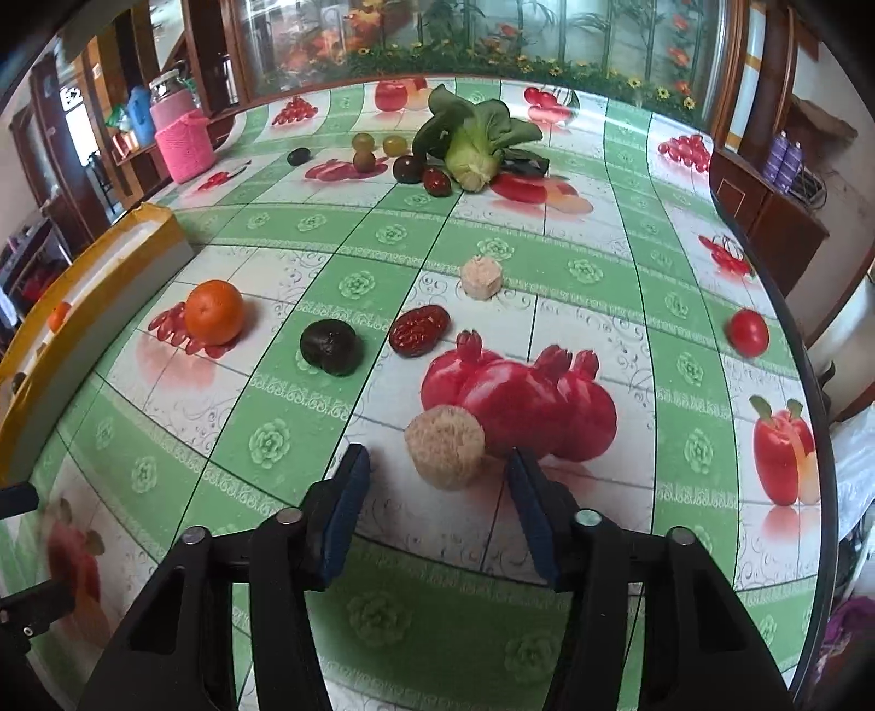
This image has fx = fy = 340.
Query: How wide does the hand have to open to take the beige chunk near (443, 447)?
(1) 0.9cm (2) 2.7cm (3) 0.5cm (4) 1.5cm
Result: 2
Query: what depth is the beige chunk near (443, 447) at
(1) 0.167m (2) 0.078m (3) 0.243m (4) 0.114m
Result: 4
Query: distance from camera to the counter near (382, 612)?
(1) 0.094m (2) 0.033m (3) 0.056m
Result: 1
